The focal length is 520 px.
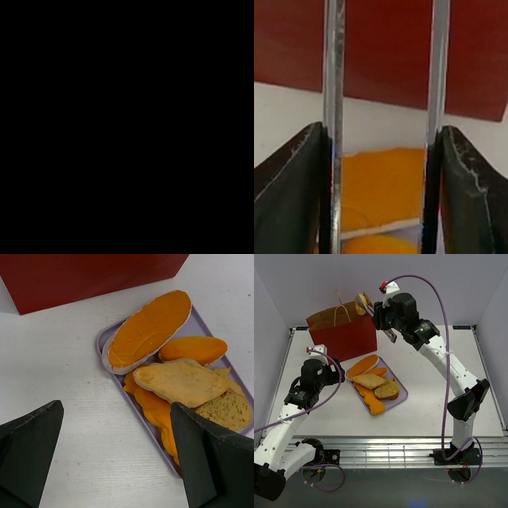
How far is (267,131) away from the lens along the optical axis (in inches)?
21.84

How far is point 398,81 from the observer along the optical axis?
46.7cm

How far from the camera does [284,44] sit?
1.441 feet

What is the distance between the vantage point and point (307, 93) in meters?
0.56

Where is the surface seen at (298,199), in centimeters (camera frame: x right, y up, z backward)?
(-1.7, -1.5, -11.0)

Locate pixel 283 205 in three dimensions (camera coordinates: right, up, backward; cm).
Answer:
(-1.8, -1.4, -9.9)

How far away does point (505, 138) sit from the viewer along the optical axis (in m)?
0.52

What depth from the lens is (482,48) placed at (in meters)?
0.38

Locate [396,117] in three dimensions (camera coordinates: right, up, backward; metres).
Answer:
(0.016, 0.011, -0.541)

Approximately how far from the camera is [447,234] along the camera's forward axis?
12.0 centimetres

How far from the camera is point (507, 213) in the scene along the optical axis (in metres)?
0.09

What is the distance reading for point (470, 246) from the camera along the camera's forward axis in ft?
0.27
